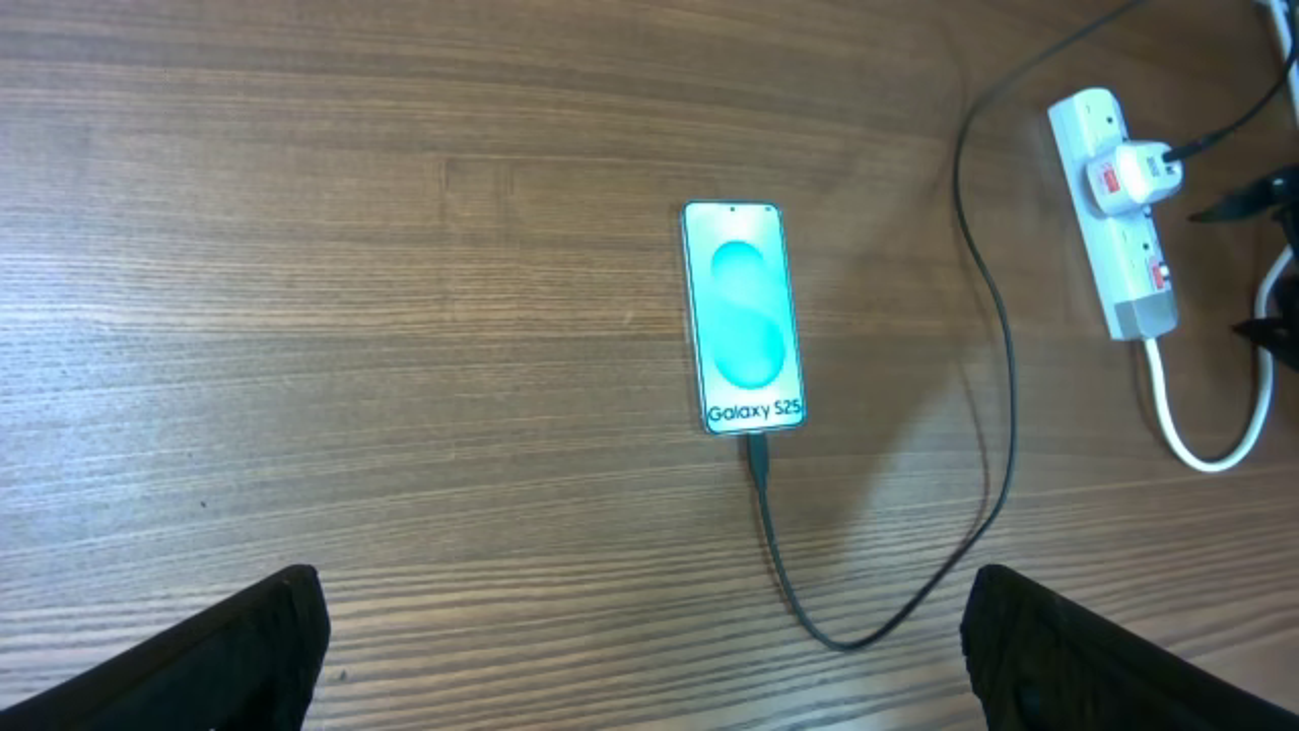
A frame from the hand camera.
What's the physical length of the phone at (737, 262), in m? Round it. 0.15 m.
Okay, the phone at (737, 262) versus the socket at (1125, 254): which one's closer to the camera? The phone.
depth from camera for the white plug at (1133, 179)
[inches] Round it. 19 in.
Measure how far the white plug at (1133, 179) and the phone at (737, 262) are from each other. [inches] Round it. 13 in.
